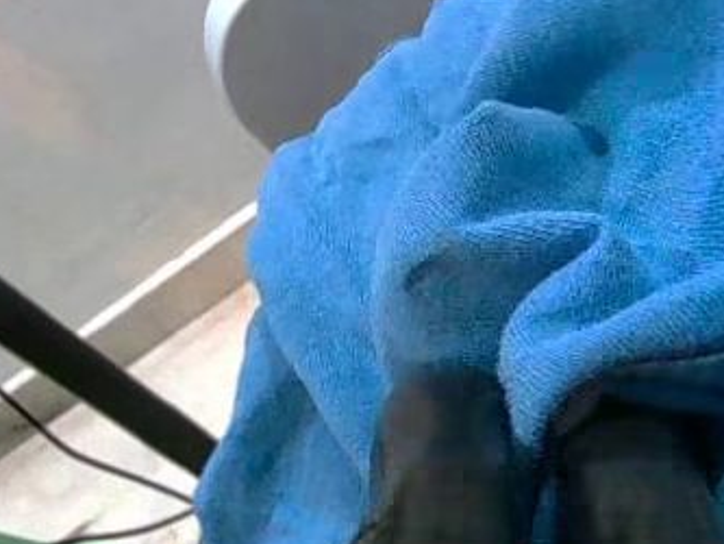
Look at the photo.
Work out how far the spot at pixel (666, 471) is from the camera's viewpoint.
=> 2.7in
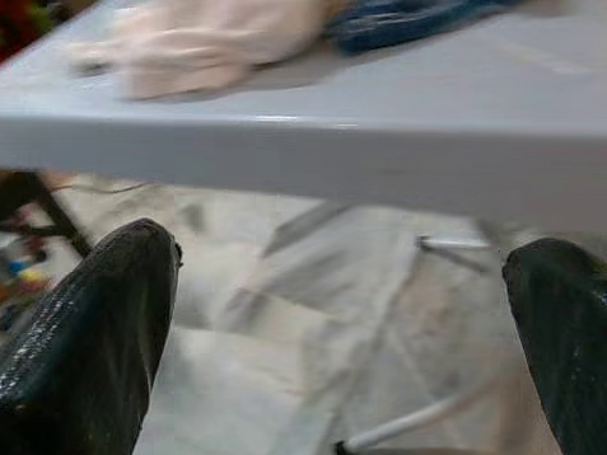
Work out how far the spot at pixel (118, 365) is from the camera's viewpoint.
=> 2.8in
